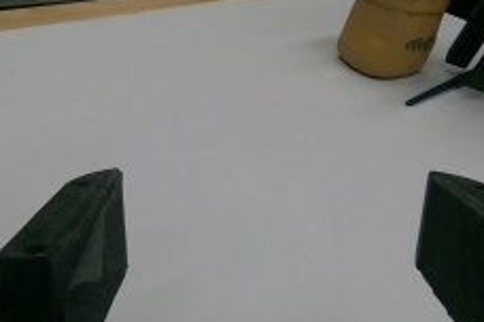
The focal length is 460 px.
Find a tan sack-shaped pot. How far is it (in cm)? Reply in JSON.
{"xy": [387, 37], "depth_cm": 37.5}
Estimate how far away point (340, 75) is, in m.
0.40
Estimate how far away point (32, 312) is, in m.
0.07
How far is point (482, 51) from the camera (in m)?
0.47
